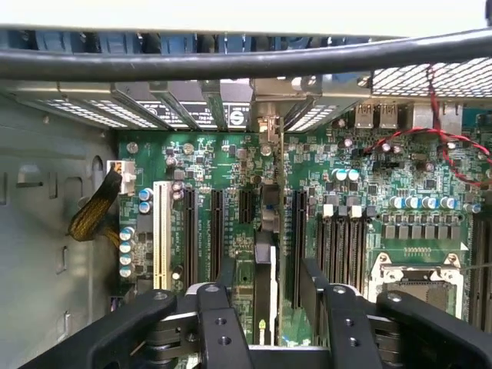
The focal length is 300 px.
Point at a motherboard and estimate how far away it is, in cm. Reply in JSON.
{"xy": [385, 218], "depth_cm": 23.3}
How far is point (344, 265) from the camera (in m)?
0.231
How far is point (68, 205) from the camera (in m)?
0.176
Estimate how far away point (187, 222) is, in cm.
22.4
